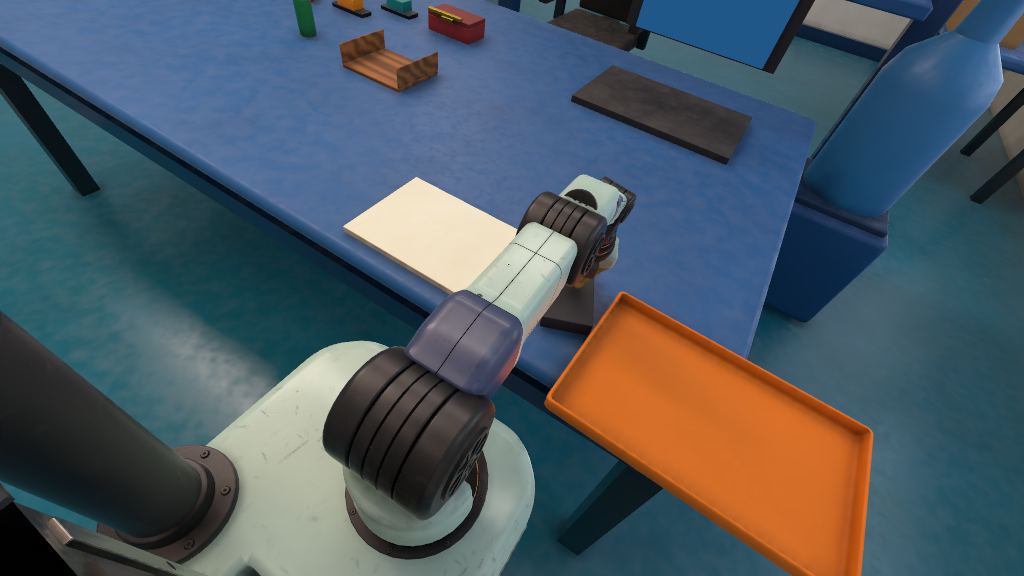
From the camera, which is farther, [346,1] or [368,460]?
[346,1]

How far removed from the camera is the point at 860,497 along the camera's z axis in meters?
0.62

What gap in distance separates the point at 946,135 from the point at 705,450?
1.51 metres

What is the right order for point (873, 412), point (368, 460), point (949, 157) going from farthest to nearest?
point (949, 157) → point (873, 412) → point (368, 460)

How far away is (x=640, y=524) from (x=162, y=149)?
166.4 cm

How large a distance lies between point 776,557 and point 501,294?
21.25 inches

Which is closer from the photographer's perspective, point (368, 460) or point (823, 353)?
point (368, 460)

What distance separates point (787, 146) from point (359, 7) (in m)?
1.54

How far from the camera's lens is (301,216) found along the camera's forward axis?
2.902 feet

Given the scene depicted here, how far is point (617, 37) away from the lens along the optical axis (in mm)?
2587

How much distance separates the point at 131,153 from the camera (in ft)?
7.07

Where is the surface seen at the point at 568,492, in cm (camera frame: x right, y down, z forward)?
(17.7, 64.2, 137.1)

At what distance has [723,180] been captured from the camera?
1175 mm

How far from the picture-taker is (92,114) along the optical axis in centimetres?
116.3

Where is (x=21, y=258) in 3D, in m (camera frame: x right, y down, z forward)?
(-1.884, -0.113, 1.679)

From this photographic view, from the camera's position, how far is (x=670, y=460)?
644mm

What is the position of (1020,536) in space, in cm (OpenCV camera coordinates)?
(170.2, 83.2, 146.2)

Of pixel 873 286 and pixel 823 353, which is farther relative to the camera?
pixel 873 286

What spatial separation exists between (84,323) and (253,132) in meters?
1.12

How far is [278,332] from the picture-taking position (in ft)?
5.28

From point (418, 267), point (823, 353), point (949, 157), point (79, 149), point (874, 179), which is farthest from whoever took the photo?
point (949, 157)

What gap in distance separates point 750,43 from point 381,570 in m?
1.54

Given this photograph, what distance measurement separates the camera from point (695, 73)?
3.74m
